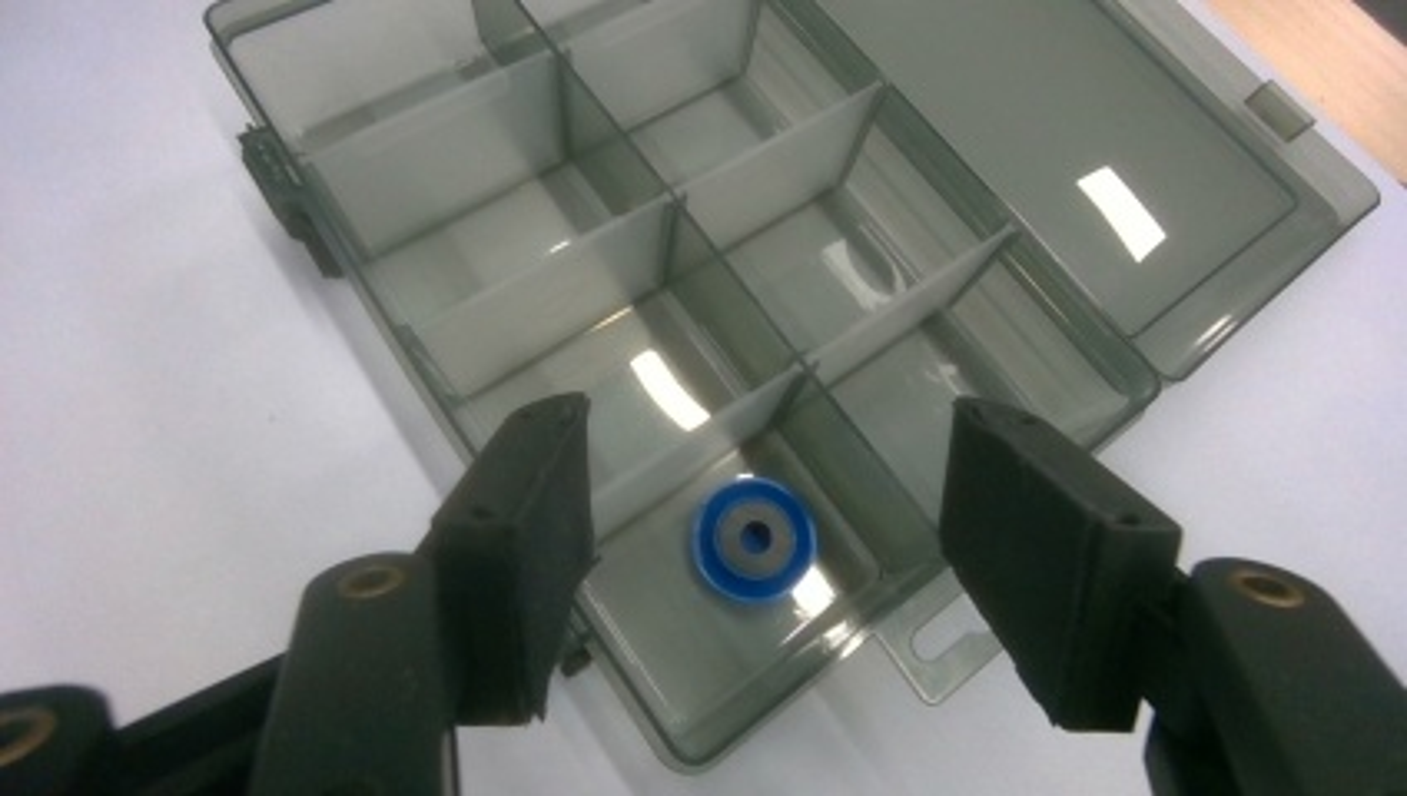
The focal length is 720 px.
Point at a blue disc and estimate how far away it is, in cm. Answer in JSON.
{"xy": [754, 529], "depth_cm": 17.2}
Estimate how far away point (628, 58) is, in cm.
18.4
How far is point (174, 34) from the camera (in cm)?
20.8
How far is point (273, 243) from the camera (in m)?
0.189
